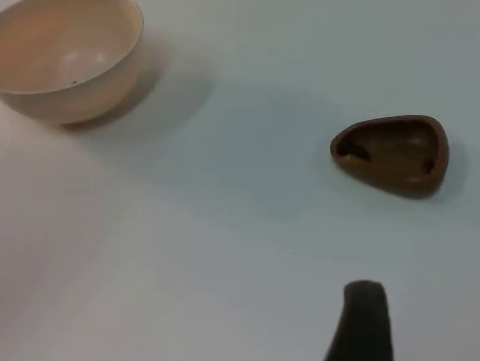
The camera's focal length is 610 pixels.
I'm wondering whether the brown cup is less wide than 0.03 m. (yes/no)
no
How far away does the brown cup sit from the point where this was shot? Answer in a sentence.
The estimated depth of the brown cup from the camera is 0.501 m.
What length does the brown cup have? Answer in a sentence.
The maximum extent of the brown cup is roughly 0.092 m.
